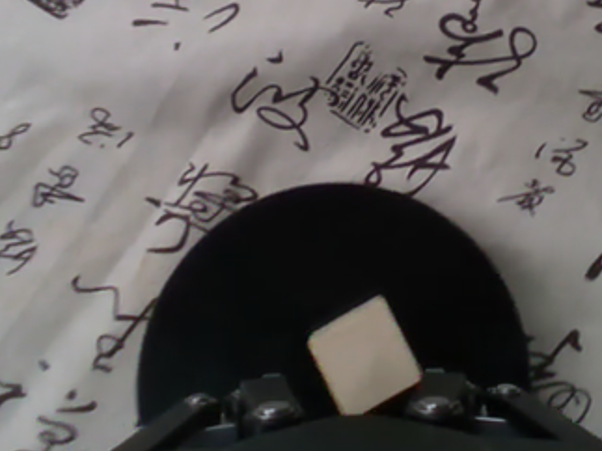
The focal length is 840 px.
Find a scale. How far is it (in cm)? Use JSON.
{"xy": [271, 295], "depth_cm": 32.0}
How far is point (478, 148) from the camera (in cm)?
34.4
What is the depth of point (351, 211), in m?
0.32
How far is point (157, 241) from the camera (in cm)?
33.9
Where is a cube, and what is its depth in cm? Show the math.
Pixel: (364, 355)
Edge pixels: (341, 316), (386, 400)
Apparent size = √((386 - 341)² + (400 - 316)²) = 95 px
True size ≈ 3.4 cm
Distance from the camera = focal length · true size / apparent size = 840 · 3.4 / 95 = 30.1 cm
